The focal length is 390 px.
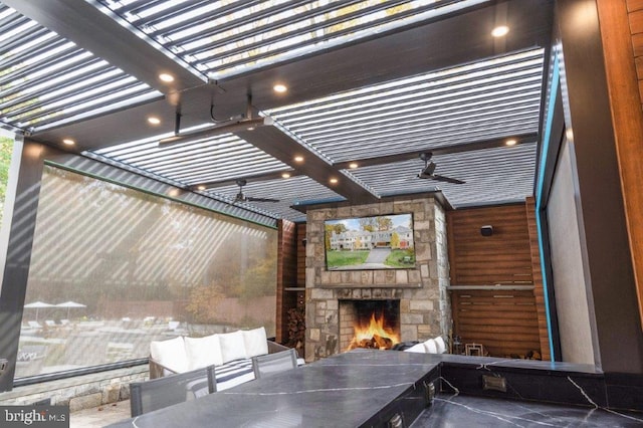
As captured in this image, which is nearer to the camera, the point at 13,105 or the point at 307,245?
the point at 13,105

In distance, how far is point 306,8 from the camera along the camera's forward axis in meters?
2.26

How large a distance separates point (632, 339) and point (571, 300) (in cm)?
261

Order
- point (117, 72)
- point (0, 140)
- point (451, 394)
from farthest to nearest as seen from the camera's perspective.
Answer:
1. point (0, 140)
2. point (117, 72)
3. point (451, 394)

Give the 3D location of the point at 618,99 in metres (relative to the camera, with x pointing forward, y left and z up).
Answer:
(1.69, -1.30, 0.50)

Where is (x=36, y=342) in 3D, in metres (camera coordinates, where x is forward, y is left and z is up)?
(3.94, 2.91, -1.31)

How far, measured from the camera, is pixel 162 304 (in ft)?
17.6

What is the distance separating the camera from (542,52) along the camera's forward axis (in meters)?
2.64

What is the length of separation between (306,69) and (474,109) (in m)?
1.63

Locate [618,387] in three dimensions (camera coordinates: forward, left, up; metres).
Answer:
(1.59, -1.23, -0.72)

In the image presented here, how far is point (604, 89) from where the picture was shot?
5.68ft

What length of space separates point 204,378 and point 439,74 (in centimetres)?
260

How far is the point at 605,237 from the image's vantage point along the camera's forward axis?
1653 millimetres

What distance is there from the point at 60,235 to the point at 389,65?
3.87 m

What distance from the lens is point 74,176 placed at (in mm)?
4434

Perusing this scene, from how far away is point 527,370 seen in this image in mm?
1807

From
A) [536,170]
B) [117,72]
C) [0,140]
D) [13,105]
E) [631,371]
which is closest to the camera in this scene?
[631,371]

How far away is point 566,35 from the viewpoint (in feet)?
6.21

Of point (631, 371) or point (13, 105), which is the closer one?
point (631, 371)

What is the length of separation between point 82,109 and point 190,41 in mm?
1580

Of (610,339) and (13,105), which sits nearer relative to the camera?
(610,339)

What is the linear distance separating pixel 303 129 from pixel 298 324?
17.0 ft

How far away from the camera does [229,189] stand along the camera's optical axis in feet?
20.1
